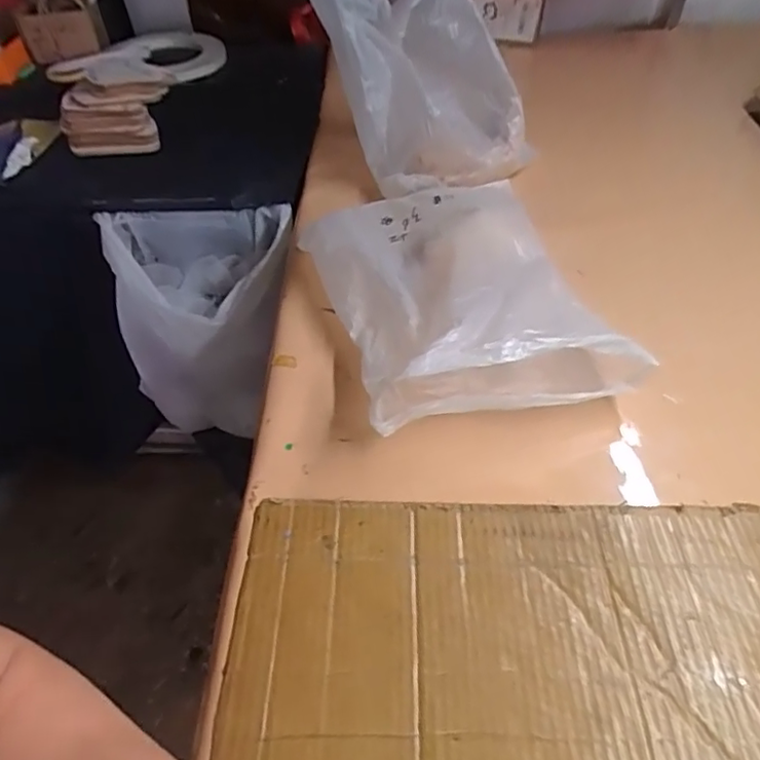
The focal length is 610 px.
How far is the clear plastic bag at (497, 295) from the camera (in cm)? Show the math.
Edge pixels: (370, 423), (655, 358)
Physical span ≈ 30.9 cm
Span in the image = √((655 - 370)² + (423 - 358)²) = 292 px
Distance from the camera = focal length · physical span / span in the image = 610 · 30.9 / 292 = 64.6 cm
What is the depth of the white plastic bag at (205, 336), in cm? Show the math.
Edge pixels: (192, 212), (192, 434)
Physical span ≈ 33.8 cm
Span in the image = 434 - 212 = 222 px
Distance from the camera = focal length · physical span / span in the image = 610 · 33.8 / 222 = 92.9 cm
